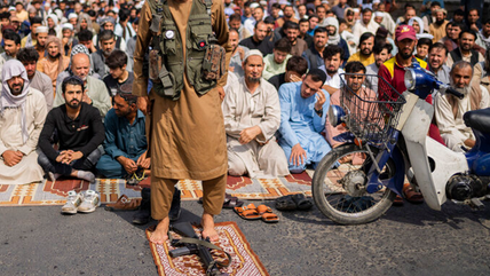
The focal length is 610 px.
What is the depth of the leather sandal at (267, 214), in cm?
456.2
